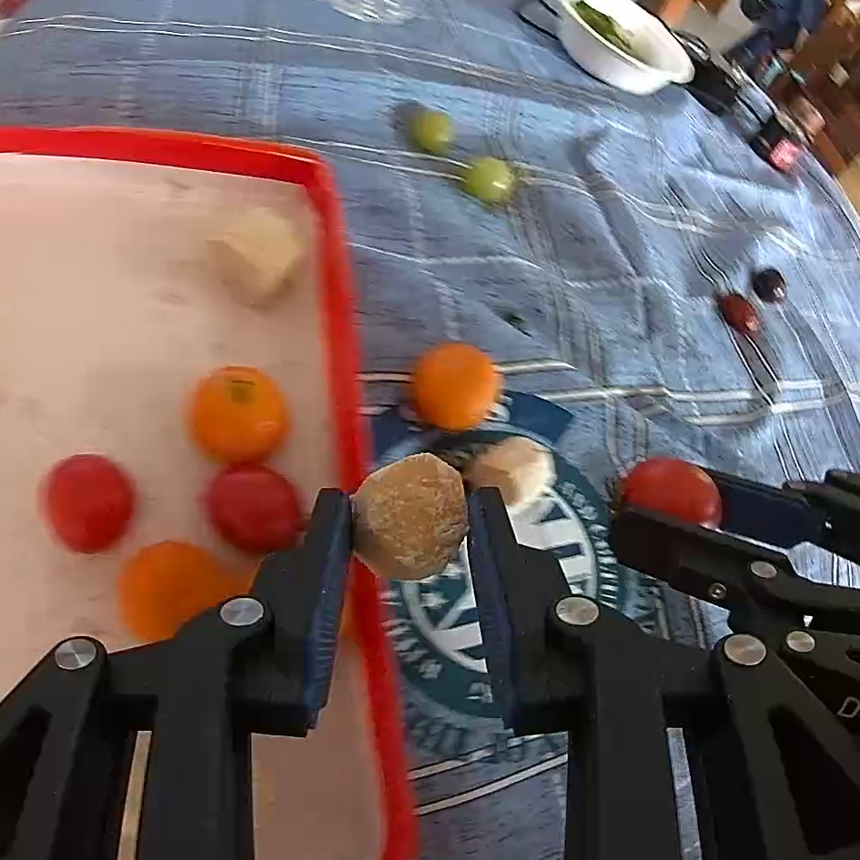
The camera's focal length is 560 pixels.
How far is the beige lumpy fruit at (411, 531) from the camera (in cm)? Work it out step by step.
Real size ≈ 2.7 cm
Opposite edges: (408, 457), (413, 579)
Size in the image = √((413 - 408)² + (579 - 457)²) = 122 px
Depth = focal length · real size / size in the image = 560 · 2.7 / 122 = 12.4 cm
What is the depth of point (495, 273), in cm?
28.1
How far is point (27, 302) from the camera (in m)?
0.20
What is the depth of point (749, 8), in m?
3.22
